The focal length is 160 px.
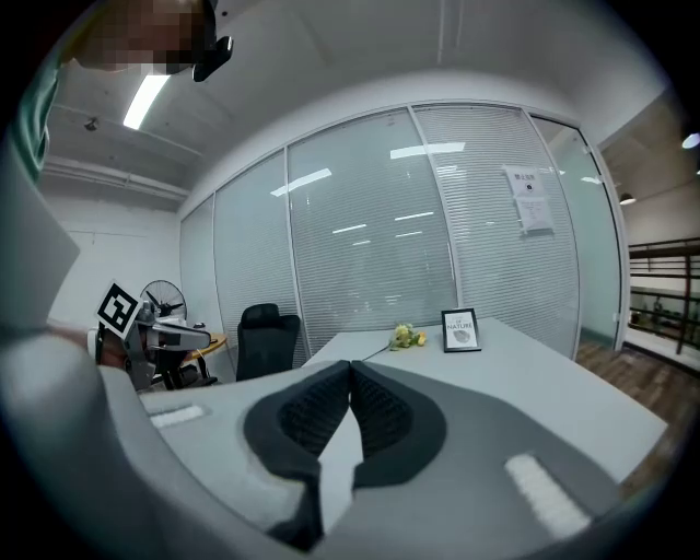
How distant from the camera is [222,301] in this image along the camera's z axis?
4.893 feet

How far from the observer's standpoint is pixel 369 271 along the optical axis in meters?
1.073

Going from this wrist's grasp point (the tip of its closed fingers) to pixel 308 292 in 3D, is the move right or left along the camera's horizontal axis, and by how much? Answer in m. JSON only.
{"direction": "left", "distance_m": 0.301}

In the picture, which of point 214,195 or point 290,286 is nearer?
point 290,286

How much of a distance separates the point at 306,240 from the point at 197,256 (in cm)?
168.2

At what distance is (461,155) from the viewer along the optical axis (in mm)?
868

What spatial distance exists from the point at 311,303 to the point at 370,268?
0.506 metres

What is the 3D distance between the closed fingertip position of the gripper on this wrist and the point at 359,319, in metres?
1.022

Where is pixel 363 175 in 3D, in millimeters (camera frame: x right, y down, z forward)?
(94, -740, 1059)

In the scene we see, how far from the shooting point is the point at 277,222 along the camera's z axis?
4.127 feet

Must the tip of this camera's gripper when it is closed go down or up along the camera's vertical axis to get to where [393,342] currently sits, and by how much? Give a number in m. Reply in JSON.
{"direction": "down", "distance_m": 0.245}

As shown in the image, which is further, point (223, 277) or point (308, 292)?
point (223, 277)

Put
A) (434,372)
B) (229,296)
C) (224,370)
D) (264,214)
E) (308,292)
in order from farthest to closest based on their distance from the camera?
(224,370) → (229,296) → (264,214) → (308,292) → (434,372)

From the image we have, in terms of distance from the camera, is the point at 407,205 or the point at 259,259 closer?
the point at 407,205

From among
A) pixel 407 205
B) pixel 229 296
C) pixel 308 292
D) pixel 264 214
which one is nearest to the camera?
pixel 407 205

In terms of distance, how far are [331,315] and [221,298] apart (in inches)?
50.91

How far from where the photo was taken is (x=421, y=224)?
3.188 feet

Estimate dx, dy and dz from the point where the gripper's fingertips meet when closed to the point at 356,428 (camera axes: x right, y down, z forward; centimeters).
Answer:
(2.1, 32.2, 22.5)

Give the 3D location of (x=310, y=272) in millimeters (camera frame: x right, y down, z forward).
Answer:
(-297, -48, 1190)

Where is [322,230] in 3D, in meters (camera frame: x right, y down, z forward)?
(-0.205, -0.356, 1.154)

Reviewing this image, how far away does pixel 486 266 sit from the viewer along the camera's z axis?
2.850ft

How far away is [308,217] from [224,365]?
1.974 metres

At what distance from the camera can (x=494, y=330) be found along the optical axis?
25.84 inches

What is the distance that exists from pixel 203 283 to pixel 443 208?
2.501 metres

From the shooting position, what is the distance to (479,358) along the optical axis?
1.614ft

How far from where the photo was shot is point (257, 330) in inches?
43.90

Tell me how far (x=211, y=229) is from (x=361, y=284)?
6.050 feet
